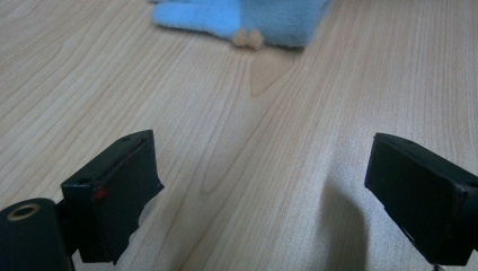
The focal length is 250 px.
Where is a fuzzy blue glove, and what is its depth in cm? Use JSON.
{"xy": [277, 23], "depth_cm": 14.0}
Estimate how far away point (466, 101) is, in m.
0.129
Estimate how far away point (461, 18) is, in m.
0.163
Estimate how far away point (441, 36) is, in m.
0.155
